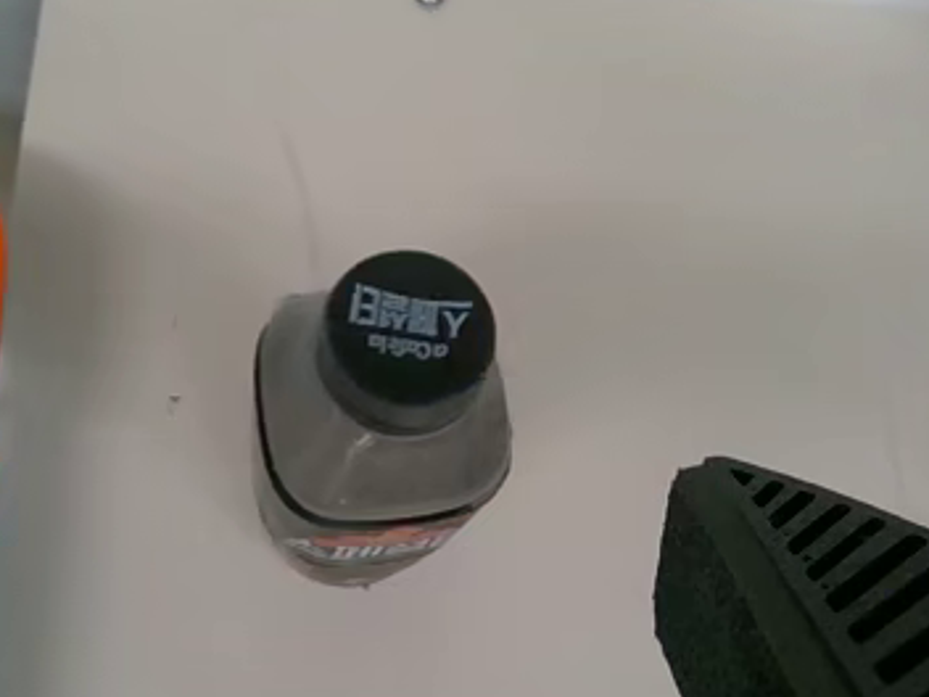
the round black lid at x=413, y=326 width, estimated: 4 centimeters
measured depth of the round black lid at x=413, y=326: 23 centimeters
